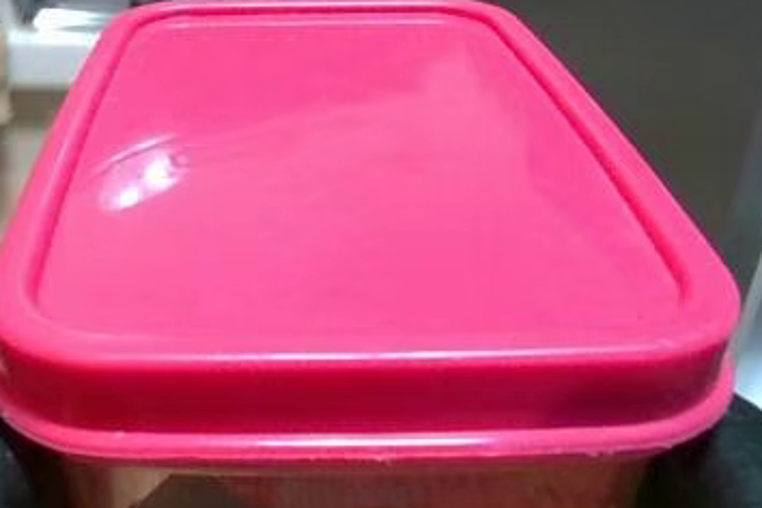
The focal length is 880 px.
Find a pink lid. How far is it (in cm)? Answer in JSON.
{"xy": [332, 229], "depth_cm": 8.1}
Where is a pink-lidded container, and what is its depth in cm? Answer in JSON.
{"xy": [356, 319], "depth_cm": 6.7}
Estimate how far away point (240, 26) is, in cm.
12.8
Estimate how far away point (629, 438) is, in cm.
6.5
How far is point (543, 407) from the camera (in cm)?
6.5
